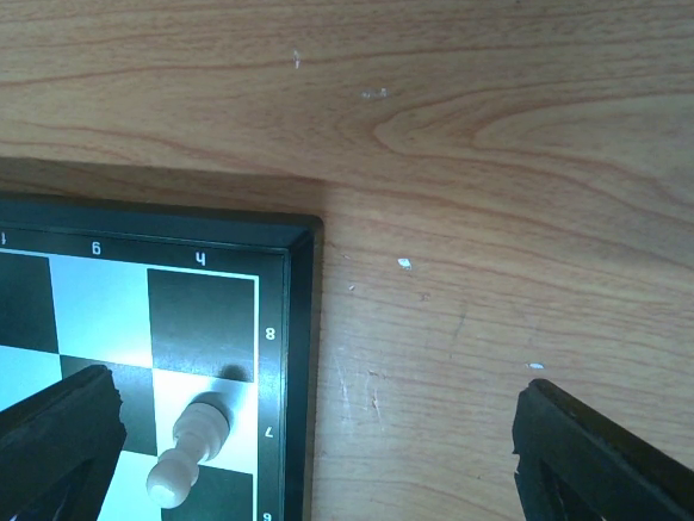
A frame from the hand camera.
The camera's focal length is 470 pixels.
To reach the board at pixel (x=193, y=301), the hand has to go left.
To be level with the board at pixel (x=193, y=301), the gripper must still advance 4 centimetres.
